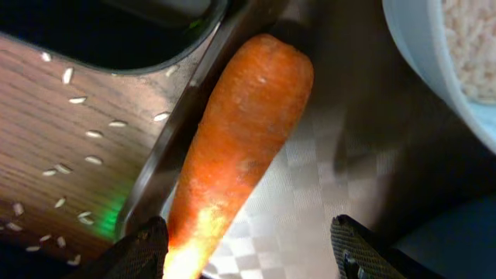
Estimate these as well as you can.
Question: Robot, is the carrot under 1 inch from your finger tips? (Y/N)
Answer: N

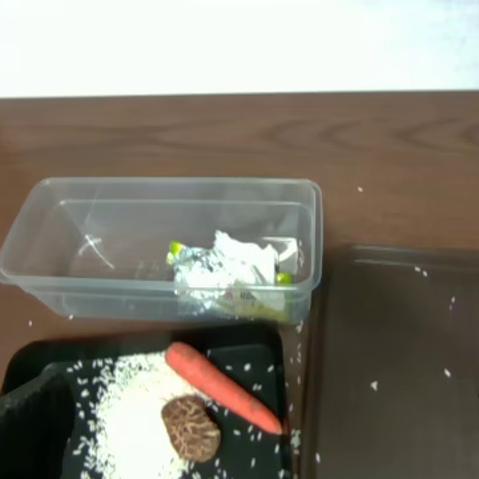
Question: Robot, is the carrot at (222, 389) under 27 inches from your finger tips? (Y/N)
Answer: Y

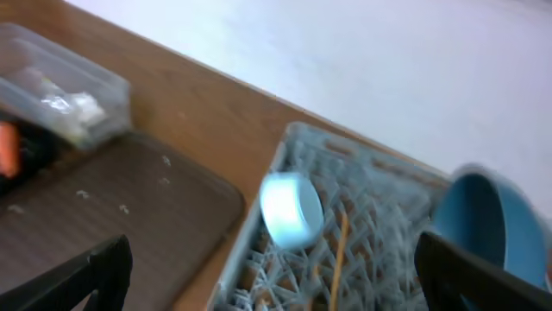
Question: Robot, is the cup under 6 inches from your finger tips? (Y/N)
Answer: N

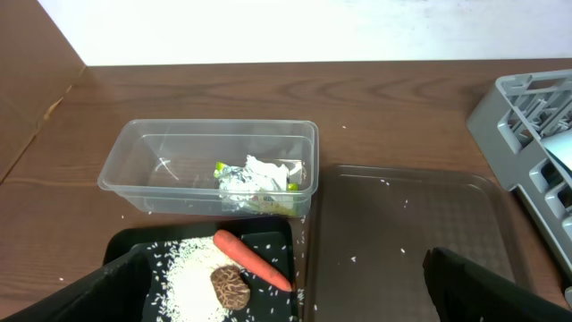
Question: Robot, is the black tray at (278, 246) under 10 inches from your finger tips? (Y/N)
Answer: N

